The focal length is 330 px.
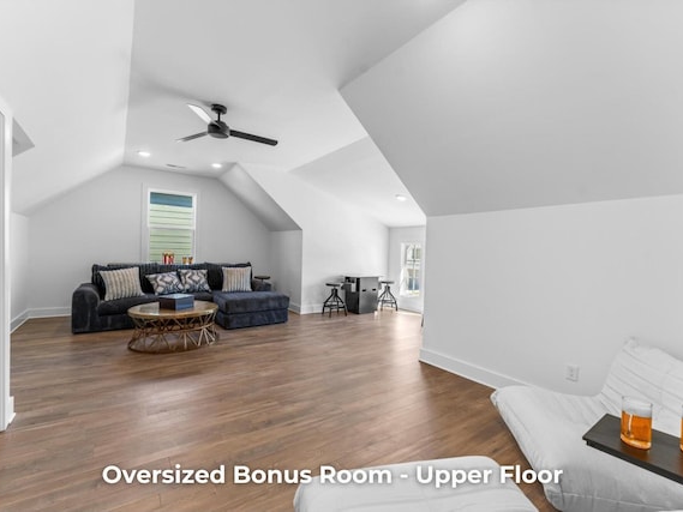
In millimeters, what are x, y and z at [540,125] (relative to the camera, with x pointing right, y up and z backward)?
(1313, 865, -2224)

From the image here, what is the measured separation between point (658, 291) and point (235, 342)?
4.05m

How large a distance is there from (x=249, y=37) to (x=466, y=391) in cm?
325

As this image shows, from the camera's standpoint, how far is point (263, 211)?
649 centimetres

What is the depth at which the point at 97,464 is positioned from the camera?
1.78 metres

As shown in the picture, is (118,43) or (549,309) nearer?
(118,43)

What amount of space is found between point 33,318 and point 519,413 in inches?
258

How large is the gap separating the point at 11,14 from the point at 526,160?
10.1 ft

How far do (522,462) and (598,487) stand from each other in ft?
1.51

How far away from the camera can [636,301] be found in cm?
229

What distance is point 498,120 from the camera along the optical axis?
7.67 feet

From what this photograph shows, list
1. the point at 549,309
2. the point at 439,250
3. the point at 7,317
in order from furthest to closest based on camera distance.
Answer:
the point at 439,250, the point at 549,309, the point at 7,317

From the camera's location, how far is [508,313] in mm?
2965

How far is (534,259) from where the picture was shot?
2793mm

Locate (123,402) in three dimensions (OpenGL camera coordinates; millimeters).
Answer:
(-1676, -1121, -2486)

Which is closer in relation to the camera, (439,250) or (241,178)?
(439,250)

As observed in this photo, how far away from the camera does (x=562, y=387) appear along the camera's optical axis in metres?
2.61

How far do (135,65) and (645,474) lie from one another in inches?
158

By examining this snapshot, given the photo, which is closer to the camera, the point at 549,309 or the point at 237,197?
the point at 549,309

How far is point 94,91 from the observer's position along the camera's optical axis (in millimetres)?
2696

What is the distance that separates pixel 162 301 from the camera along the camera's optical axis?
397 centimetres

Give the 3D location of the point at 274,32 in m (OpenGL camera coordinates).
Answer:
(-0.45, 1.47, -2.17)

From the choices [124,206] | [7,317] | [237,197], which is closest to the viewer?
[7,317]
